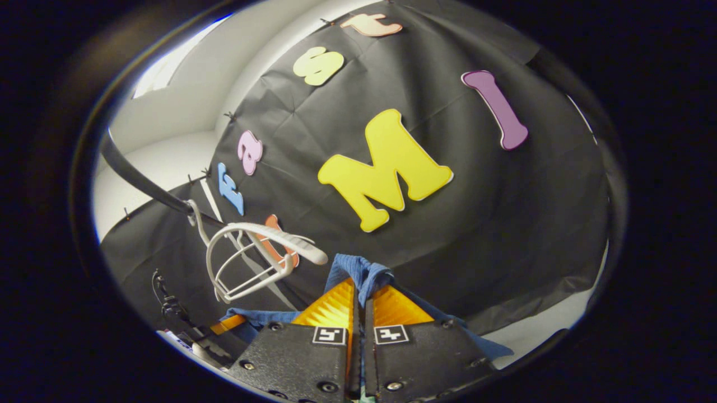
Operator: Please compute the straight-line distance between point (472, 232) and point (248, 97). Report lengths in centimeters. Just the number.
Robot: 125.3
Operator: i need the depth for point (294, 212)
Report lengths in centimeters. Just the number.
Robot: 69.9
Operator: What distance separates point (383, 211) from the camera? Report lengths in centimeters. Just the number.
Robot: 54.5
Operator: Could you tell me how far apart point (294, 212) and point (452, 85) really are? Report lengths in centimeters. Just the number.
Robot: 75.7
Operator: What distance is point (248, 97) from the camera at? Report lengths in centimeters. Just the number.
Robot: 67.0
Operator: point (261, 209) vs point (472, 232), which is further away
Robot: point (261, 209)
